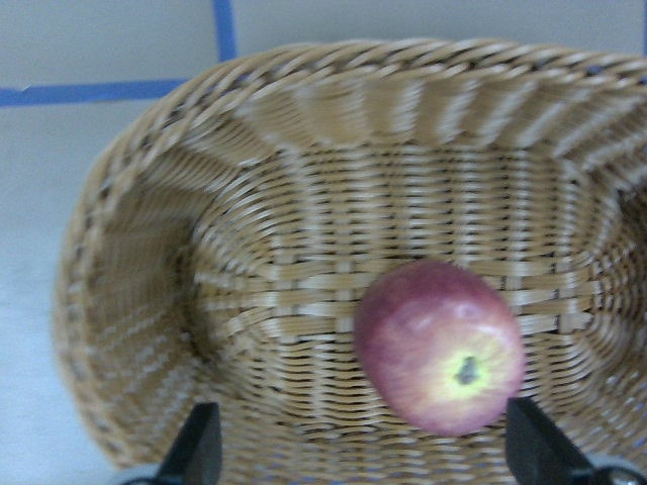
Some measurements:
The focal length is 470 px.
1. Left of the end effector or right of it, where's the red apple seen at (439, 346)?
Right.
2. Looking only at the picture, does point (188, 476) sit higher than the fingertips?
No.
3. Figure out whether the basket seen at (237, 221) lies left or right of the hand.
Left.
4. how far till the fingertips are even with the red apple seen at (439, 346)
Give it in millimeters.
39 millimeters.
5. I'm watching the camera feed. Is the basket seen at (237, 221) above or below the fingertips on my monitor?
Above.
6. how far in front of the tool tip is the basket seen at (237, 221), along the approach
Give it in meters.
0.096 meters.
